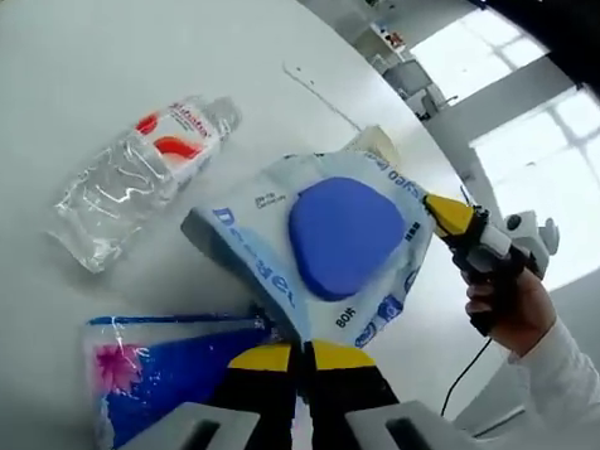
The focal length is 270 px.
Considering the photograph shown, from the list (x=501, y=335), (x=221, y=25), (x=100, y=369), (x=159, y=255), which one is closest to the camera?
(x=100, y=369)

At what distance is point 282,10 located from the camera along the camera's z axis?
0.53 meters

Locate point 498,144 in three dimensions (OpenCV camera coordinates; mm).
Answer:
(2086, -848, 2125)

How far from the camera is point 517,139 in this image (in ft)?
6.41

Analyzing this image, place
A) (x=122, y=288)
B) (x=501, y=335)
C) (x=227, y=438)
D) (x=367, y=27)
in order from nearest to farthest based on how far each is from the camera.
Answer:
(x=227, y=438) → (x=122, y=288) → (x=501, y=335) → (x=367, y=27)

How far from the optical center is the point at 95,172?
0.10 m

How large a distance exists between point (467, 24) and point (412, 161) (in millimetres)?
4330

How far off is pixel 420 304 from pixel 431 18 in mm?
5330

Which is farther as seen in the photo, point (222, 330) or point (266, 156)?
point (266, 156)

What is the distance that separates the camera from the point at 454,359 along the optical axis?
44.2 centimetres

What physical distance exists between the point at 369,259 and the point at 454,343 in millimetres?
486

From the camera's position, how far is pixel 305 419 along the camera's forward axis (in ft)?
0.60

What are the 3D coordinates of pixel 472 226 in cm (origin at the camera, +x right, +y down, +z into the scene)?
(16.1, 0.1, 21.1)

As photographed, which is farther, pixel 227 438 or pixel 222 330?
pixel 222 330

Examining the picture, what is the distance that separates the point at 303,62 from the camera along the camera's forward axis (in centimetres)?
44.7

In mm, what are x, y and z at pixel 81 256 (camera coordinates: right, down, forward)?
(-119, 17, 107)

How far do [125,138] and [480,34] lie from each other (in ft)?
15.03

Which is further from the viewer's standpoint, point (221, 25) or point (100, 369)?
point (221, 25)

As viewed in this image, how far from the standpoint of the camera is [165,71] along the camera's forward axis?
21.5cm

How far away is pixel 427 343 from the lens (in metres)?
0.38

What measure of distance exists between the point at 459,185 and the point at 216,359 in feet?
4.98

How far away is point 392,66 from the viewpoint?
8.763 ft

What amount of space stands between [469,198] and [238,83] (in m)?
1.66
